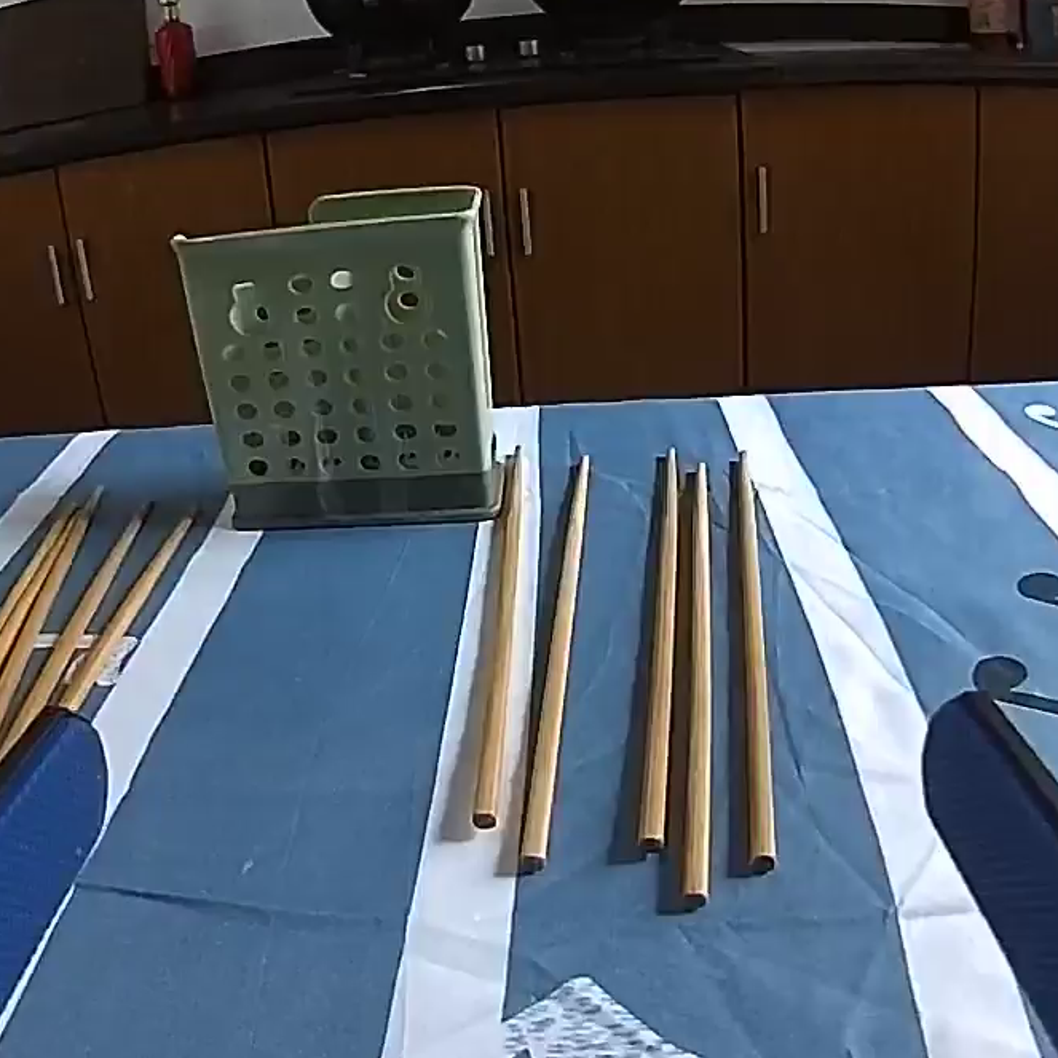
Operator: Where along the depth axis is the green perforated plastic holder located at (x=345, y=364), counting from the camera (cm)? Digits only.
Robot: 43.0
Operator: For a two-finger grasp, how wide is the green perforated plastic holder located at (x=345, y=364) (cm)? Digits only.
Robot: 13.1
